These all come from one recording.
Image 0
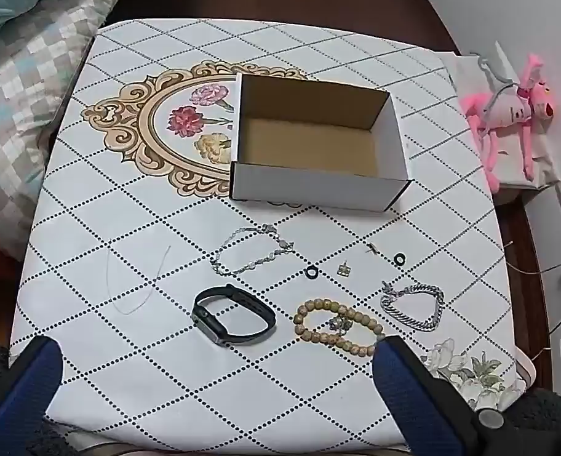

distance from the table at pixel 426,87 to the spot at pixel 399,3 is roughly 121.4 cm
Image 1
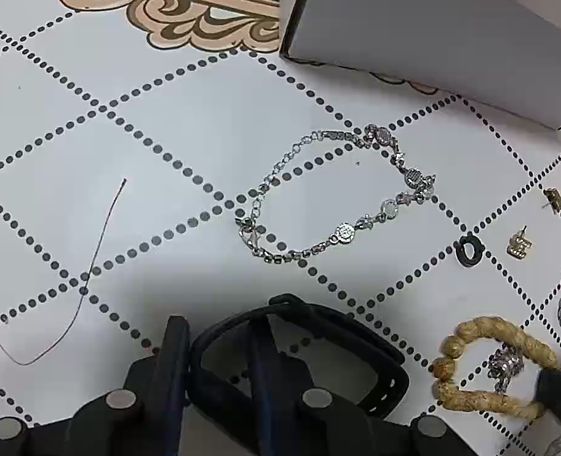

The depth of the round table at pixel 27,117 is 12.4 cm.
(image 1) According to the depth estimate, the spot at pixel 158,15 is 14.2 cm from the camera.
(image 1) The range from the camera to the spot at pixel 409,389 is 14.1 cm.
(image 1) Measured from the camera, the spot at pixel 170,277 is 12.8 cm away.
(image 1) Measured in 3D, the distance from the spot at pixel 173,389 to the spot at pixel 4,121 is 12.9 cm.
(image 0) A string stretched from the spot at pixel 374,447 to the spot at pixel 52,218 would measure 42.1 cm.
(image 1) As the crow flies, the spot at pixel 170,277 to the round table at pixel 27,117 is 9.0 cm.
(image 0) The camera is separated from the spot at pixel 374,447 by 33.2 cm.
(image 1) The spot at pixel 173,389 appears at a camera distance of 8.0 cm.
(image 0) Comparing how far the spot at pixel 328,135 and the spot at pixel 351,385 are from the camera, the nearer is the spot at pixel 351,385.
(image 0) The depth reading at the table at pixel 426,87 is 53.2 cm.
